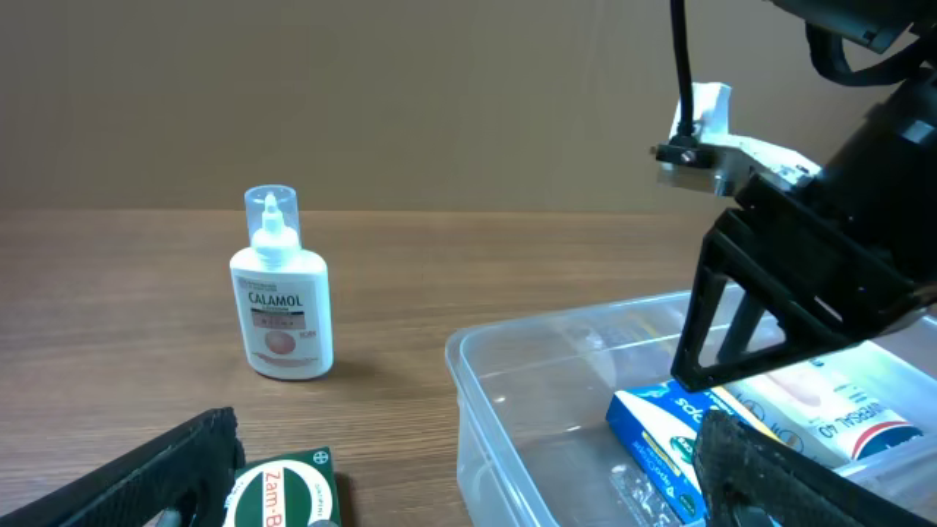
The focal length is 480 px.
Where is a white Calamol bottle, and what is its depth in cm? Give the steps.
Pixel: (278, 271)
Edges: (234, 290), (326, 275)
Span in pixels = √((326 − 234)² + (290 − 275)²) = 93 px
True span ≈ 6.1 cm
Distance = focal length × true span / span in pixels = 480 × 6.1 / 93 = 31.5 cm
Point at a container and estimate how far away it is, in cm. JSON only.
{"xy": [548, 473], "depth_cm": 29.4}
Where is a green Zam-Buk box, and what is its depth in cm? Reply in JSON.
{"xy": [284, 492], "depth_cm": 23.7}
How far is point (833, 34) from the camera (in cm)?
17.8
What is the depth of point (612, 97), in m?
0.600
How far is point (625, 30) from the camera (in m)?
0.561
